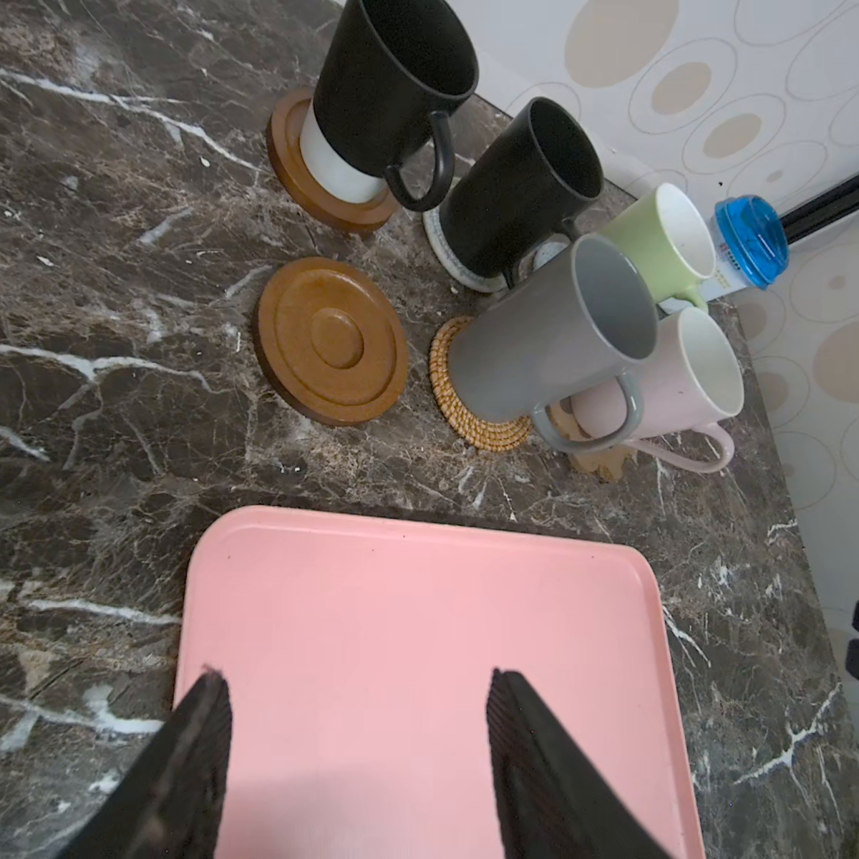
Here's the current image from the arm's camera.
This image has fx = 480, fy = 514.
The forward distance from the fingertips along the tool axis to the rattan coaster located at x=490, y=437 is twenty-seven centimetres.
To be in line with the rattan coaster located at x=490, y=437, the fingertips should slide ten centimetres right.
